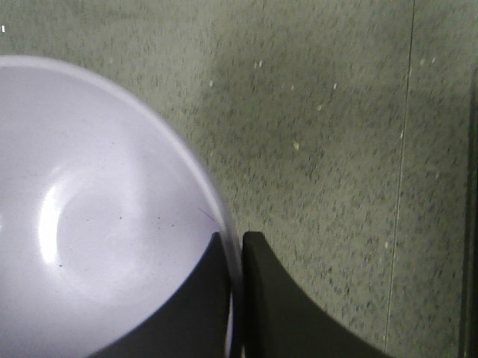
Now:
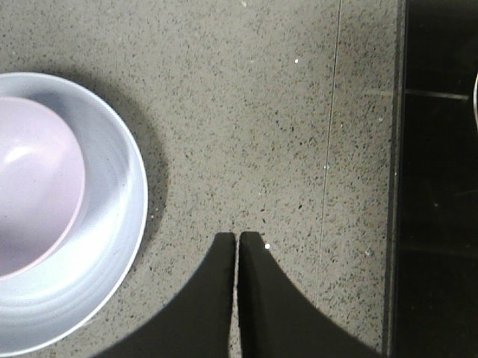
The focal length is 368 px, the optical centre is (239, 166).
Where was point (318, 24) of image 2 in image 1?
[377, 173]
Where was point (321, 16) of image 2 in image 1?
[380, 163]
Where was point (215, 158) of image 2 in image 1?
hidden
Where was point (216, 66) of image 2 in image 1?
[266, 215]
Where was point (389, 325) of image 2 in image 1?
out of view
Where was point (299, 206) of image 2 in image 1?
out of view
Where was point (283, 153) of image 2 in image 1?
hidden
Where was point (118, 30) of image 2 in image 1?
hidden
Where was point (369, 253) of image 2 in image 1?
out of view
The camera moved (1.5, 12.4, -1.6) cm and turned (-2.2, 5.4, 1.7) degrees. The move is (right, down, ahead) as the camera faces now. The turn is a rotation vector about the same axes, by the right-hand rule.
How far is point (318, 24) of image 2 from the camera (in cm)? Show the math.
Same point in image 1: (377, 173)
Lens distortion: small
With the camera's turn undone = (377, 173) rotated by (2.2, -5.4, -1.7) degrees = (339, 155)
Disparity in y = 155 - 24 = 131 px
Pixels from centre = 155 - 166 = -11 px
Depth = (focal length * move down - pixels from centre * move ahead) / disparity = (368 * 12.4 - (-11) * (-1.6)) / 131 = (4563.2 - 17.6) / 131 = 4545.6 / 131 = 34.7 cm
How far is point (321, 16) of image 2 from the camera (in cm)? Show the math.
Same point in image 1: (380, 163)
Lens distortion: small
With the camera's turn undone = (380, 163) rotated by (2.2, -5.4, -1.7) degrees = (341, 146)
Disparity in y = 146 - 16 = 130 px
Pixels from centre = 146 - 166 = -20 px
Depth = (focal length * move down - pixels from centre * move ahead) / disparity = (368 * 12.4 - (-20) * (-1.6)) / 130 = (4563.2 - 32) / 130 = 4531.2 / 130 = 34.9 cm
